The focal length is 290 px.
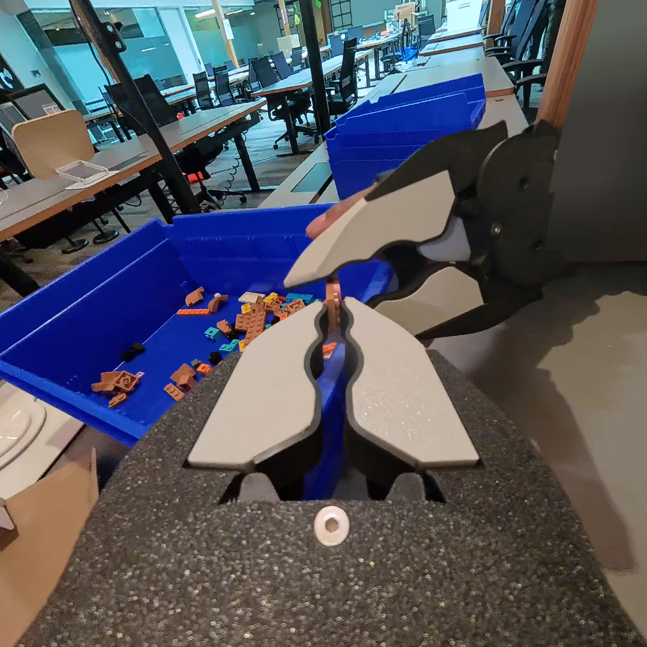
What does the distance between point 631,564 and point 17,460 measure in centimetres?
50.0

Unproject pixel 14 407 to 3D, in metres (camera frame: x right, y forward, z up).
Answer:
(-0.351, 0.349, -0.095)

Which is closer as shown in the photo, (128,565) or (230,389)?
(128,565)

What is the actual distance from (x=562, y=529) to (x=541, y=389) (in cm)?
25.0

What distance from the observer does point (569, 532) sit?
0.051 meters

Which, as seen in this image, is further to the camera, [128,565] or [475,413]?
[475,413]

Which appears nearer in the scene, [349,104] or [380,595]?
[380,595]

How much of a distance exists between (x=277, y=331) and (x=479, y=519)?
7.7 cm

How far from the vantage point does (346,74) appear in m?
3.622

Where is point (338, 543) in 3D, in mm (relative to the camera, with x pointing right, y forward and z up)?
(3, 49, -36)

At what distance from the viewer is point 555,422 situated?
0.754 ft

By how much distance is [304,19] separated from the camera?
3.656ft

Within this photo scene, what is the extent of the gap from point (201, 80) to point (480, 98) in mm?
5542

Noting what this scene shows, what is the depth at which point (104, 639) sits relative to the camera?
0.130ft

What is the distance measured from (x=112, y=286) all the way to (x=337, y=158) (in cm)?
60.3

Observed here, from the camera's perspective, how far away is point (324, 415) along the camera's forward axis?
16.5 cm

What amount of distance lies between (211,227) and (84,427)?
0.250 metres

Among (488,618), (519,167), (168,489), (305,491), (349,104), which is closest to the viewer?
(488,618)

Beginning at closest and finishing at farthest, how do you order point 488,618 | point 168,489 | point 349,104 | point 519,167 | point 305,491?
point 488,618, point 168,489, point 519,167, point 305,491, point 349,104

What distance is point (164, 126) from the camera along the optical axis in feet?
8.563

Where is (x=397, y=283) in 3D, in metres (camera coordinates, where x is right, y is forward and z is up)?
(0.057, 0.226, 0.031)

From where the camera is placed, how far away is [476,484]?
0.058 m

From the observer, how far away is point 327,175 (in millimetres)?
967
